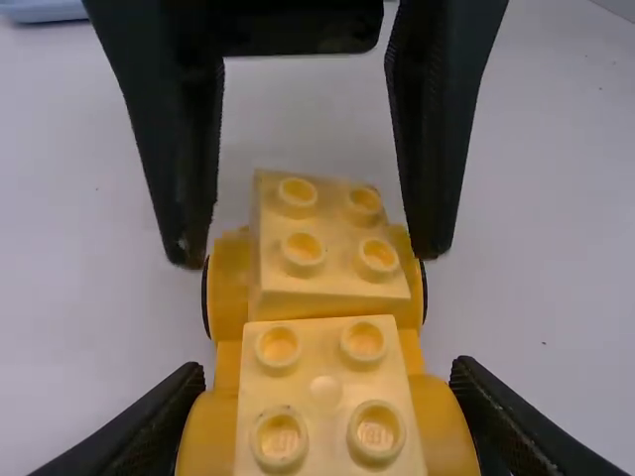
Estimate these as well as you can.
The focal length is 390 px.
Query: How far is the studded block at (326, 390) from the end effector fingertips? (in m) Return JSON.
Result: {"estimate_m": 0.026}
